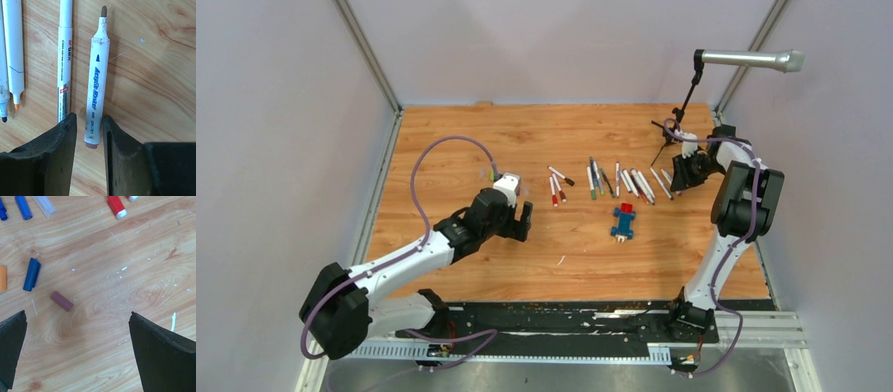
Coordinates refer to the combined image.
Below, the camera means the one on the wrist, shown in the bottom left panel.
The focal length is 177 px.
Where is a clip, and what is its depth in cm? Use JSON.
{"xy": [31, 275], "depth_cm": 22.0}
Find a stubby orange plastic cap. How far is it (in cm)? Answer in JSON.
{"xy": [1, 277], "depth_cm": 21.8}
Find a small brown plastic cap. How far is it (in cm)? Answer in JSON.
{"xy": [62, 300], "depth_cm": 22.9}
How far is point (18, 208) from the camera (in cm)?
22.7
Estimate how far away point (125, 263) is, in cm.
24.4
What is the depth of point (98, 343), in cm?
24.1
